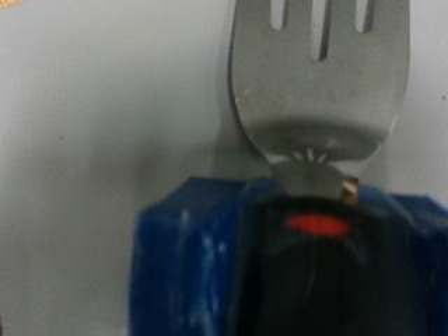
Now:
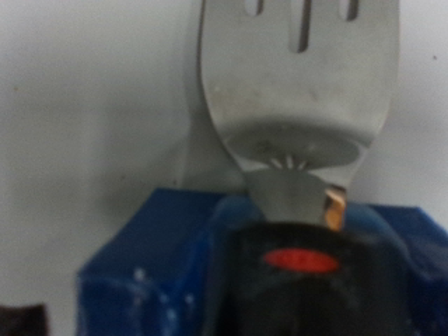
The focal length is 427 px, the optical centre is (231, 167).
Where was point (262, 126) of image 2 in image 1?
[284, 127]
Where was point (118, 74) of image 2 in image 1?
[160, 84]
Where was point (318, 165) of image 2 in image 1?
[336, 159]
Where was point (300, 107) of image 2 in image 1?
[317, 110]
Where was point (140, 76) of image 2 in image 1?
[179, 85]
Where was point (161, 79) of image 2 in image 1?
[197, 88]
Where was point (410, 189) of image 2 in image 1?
[417, 186]
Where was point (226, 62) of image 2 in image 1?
[254, 72]
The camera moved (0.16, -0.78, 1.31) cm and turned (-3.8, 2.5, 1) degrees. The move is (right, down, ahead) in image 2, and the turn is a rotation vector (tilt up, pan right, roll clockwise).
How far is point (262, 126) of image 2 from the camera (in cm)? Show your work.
Match in image 1: (284, 127)
Lens distortion: small
Without the rotation = (284, 127) rotated by (3.8, -2.5, -1) degrees = (265, 98)
Parallax in y = 98 - 126 = -28 px
Pixels from centre = 98 - 167 = -69 px
Depth = (focal length * move down - pixels from centre * move ahead) / parallax = (427 * (-0.78) - (-69) * 1.31) / (-28) = (-333.06 - (-90.39)) / (-28) = -242.67 / (-28) = 8.7 cm
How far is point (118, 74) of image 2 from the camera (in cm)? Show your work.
Match in image 1: (160, 84)
Lens distortion: small
Without the rotation = (160, 84) rotated by (3.8, -2.5, -1) degrees = (138, 55)
Parallax in x = 138 - 118 = 20 px
Pixels from centre = 138 - 231 = -93 px
Depth = (focal length * move right - pixels from centre * move ahead) / parallax = (427 * 0.16 - (-93) * 1.31) / 20 = (68.32 - (-121.83)) / 20 = 190.15 / 20 = 9.5 cm
